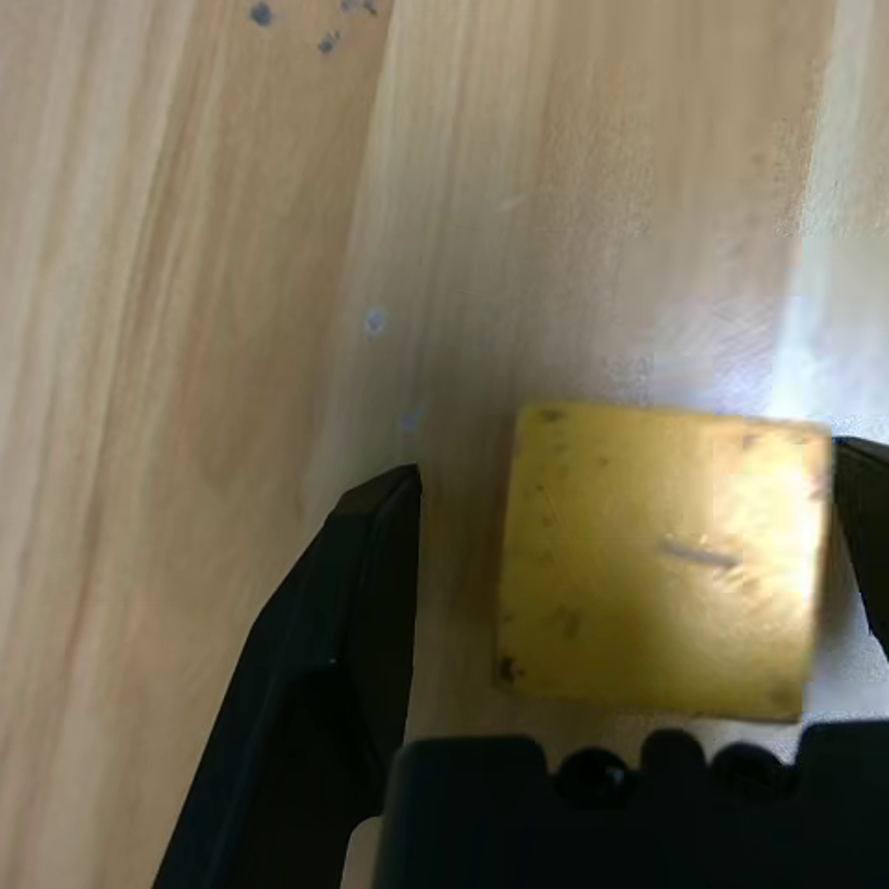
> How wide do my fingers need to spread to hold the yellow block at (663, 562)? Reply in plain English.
Something like 46 millimeters.
